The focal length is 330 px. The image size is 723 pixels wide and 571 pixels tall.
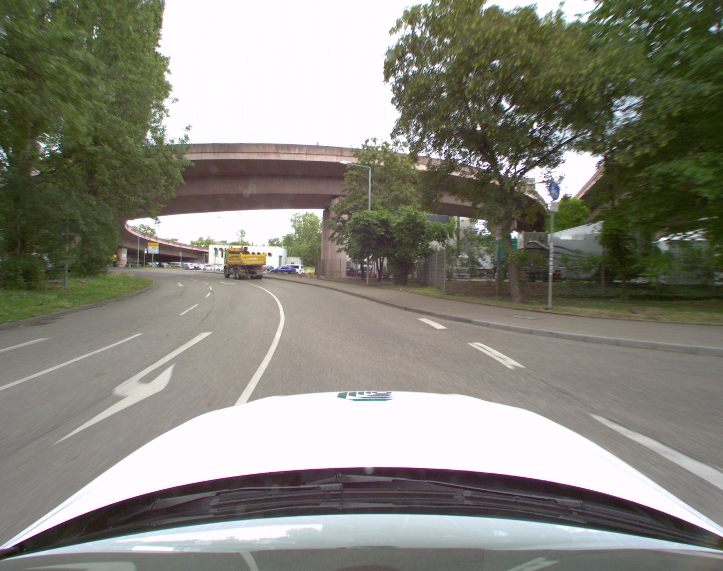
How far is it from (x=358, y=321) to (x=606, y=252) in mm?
15587

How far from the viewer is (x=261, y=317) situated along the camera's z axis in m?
10.3

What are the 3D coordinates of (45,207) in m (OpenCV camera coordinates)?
(-14.83, -3.62, 15.36)

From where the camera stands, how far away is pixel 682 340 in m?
6.04

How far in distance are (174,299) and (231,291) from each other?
4.40 meters

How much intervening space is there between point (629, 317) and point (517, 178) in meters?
4.97

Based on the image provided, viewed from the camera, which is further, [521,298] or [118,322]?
[521,298]

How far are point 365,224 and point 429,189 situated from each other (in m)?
5.27

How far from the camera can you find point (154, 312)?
1158cm

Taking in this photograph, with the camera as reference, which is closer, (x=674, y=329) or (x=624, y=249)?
(x=674, y=329)

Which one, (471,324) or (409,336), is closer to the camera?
(409,336)

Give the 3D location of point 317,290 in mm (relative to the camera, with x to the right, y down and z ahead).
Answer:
(-2780, 271, 20704)

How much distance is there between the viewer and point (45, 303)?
1203cm

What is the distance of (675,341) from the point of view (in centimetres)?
601

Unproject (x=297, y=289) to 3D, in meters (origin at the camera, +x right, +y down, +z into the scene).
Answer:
(-4.18, 0.25, 21.60)

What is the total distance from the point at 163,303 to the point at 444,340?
501 inches

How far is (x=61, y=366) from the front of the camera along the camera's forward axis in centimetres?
539

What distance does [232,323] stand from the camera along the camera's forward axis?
30.9 feet

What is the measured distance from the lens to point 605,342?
21.1 feet

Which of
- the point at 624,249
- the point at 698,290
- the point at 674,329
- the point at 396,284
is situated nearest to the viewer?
the point at 674,329

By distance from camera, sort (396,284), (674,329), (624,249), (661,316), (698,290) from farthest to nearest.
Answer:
(396,284) > (698,290) > (624,249) > (661,316) > (674,329)

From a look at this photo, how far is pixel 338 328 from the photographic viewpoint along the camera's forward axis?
8.28m

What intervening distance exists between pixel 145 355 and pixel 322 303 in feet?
26.5
